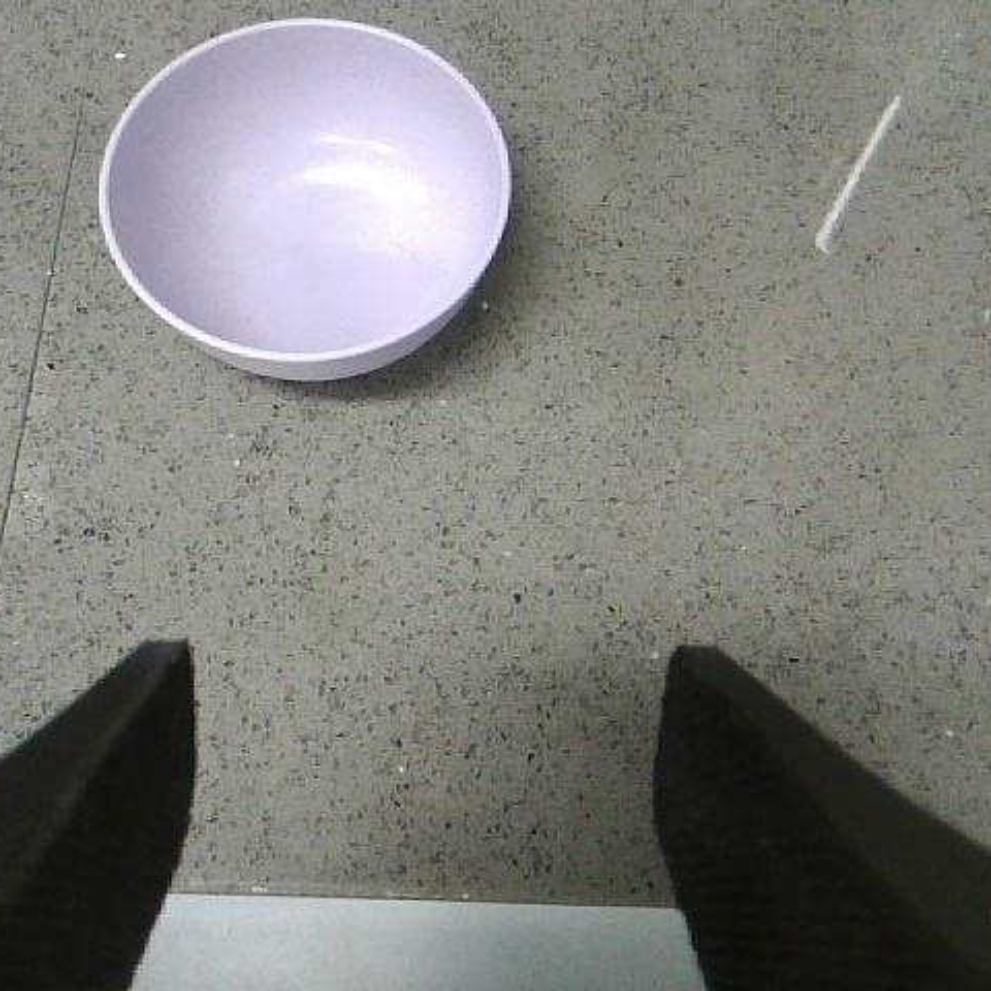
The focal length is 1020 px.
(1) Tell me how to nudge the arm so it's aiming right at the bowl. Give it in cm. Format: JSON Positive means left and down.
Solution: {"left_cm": 4.5, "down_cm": -3.3}
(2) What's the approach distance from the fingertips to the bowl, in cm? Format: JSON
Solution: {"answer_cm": 29.5}
